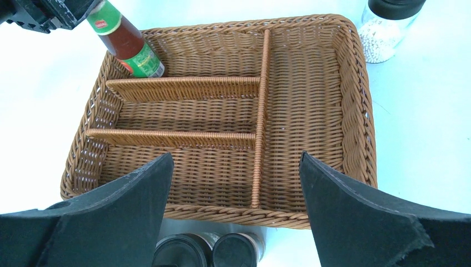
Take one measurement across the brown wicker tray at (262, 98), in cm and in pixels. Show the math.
Physical span: about 39.9 cm
Opposite edges: (78, 131), (372, 119)
Apparent span = sqrt((372 - 78)^2 + (131 - 119)^2) = 294 px
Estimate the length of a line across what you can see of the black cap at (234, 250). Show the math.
Physical span: about 3.9 cm
Opposite edges: (213, 250), (256, 250)
Apparent span = 256 - 213 = 43 px
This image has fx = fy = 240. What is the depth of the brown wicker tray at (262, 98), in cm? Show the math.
Distance = focal length * physical span / apparent span = 240 * 39.9 / 294 = 32.6 cm
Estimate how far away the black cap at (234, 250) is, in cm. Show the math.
Distance = focal length * physical span / apparent span = 240 * 3.9 / 43 = 21.8 cm
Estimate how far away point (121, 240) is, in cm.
8.3
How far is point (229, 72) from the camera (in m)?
0.408
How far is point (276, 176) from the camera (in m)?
0.326
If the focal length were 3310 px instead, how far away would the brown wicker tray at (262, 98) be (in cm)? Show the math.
Distance = focal length * physical span / apparent span = 3310 * 39.9 / 294 = 449.2 cm
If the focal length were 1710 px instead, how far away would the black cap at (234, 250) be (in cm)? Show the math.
Distance = focal length * physical span / apparent span = 1710 * 3.9 / 43 = 155.1 cm
